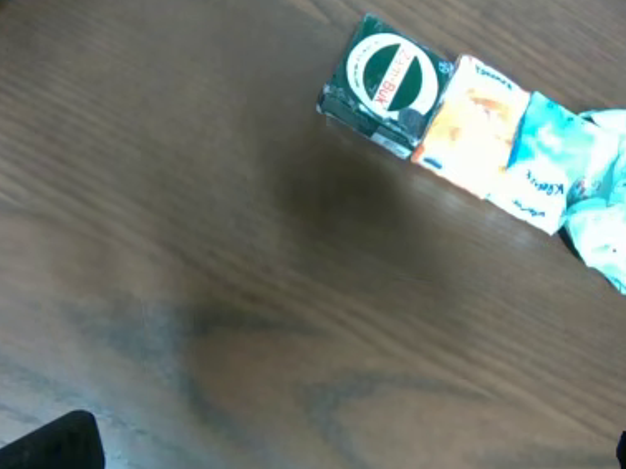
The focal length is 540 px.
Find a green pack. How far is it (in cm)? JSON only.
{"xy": [380, 95], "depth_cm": 30.4}
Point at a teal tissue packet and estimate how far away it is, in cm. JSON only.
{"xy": [575, 186], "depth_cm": 32.1}
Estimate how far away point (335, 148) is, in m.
0.314
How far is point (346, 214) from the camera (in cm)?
30.5
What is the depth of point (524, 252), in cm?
33.2
